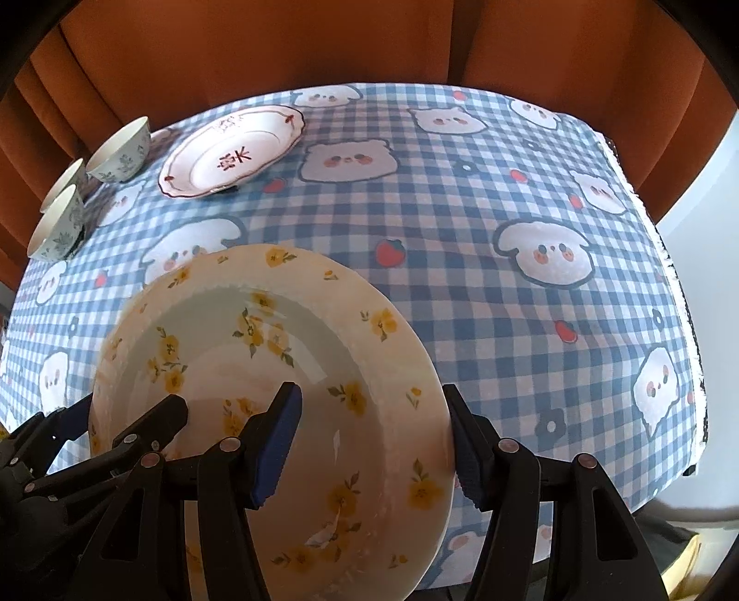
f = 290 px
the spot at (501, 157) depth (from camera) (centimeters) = 27
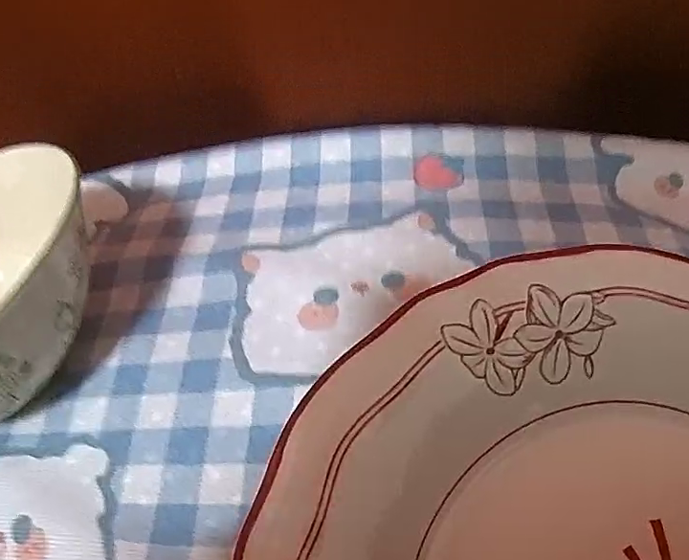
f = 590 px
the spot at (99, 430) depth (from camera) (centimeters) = 20
